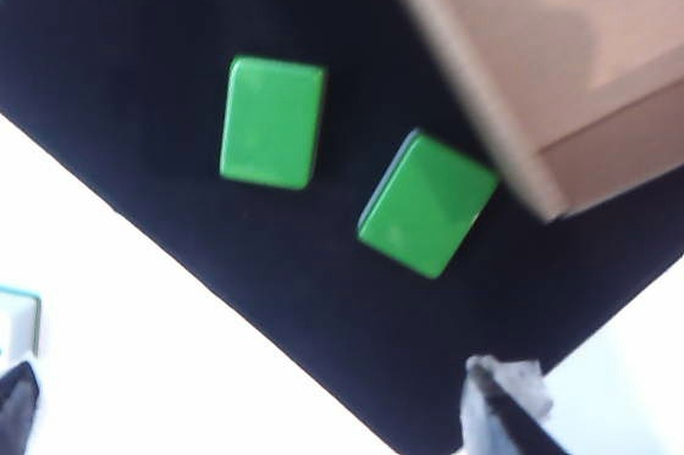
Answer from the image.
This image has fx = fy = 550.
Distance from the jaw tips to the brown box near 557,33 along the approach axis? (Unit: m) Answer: 0.135
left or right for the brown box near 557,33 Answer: right
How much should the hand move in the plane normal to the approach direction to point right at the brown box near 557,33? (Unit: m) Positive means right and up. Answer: 0.100, 0.023
